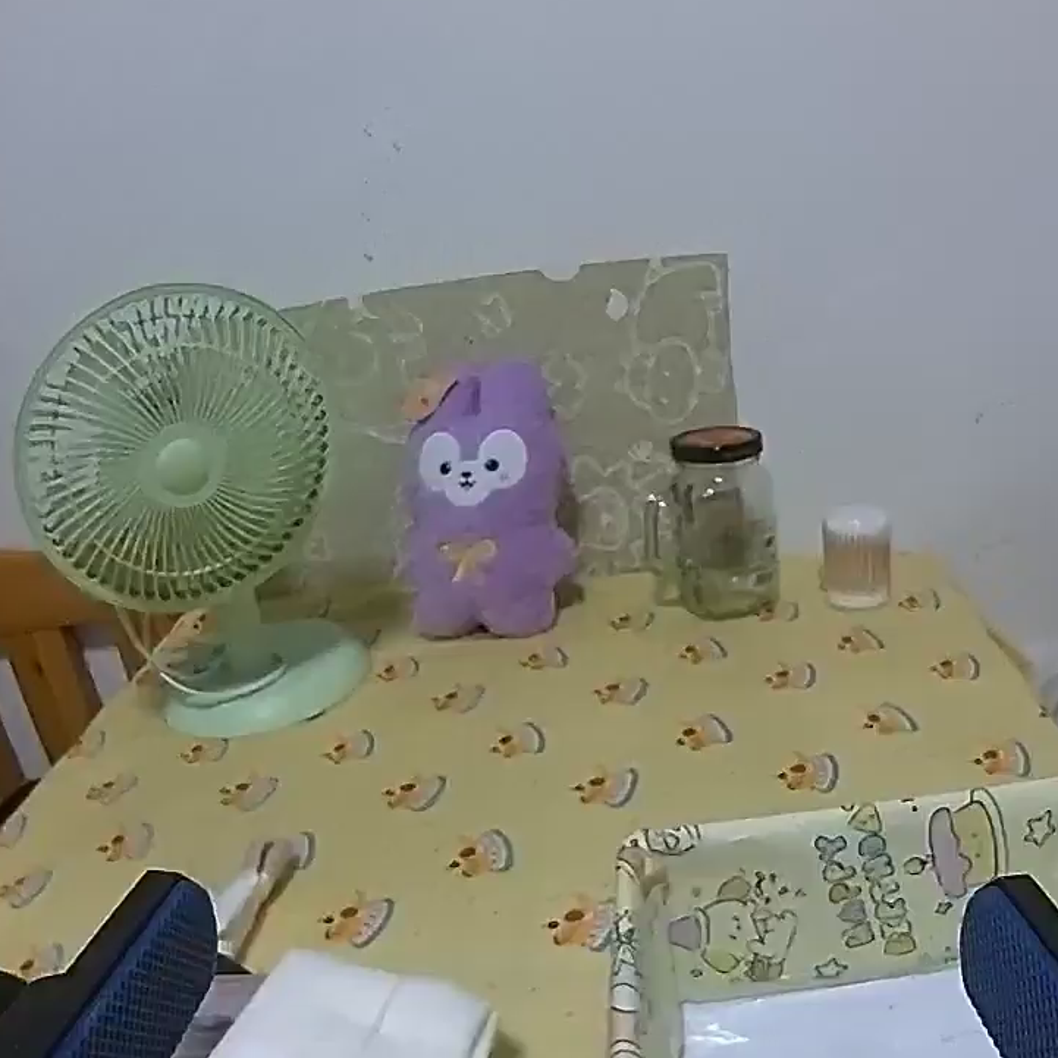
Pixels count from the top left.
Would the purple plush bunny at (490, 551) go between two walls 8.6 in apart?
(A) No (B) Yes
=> (B)
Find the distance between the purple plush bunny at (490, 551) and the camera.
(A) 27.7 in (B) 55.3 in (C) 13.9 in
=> (A)
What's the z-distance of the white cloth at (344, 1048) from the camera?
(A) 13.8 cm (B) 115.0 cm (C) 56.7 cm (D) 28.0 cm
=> (D)
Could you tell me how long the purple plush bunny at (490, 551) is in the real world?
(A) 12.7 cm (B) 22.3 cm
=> (B)
